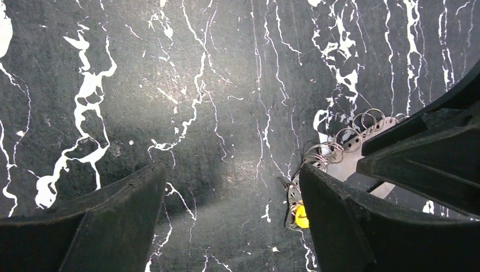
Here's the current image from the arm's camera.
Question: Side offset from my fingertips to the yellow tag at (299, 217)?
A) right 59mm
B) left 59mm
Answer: A

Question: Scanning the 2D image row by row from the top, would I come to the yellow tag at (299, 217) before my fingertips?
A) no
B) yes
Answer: A

